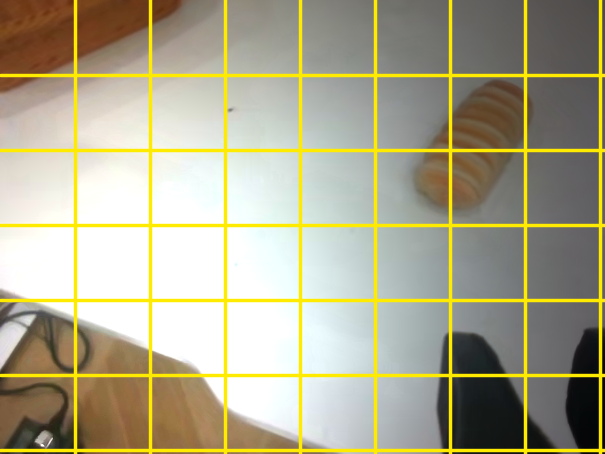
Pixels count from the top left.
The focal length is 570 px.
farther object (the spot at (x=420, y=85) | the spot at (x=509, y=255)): spot at (x=420, y=85)
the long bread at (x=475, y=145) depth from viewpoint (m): 0.49
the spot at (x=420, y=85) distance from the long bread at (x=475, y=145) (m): 0.11
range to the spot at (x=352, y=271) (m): 0.47
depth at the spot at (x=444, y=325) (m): 0.45
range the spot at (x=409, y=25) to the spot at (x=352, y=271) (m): 0.30
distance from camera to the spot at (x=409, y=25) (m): 0.61
